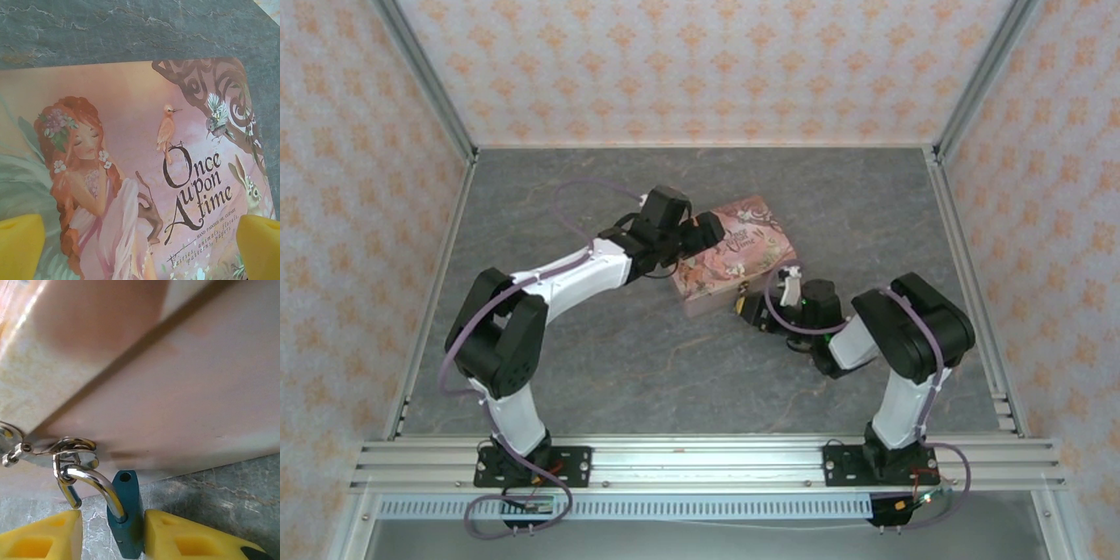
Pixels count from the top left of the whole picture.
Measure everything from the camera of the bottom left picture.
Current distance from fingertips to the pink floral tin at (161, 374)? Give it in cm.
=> About 6.4 centimetres.
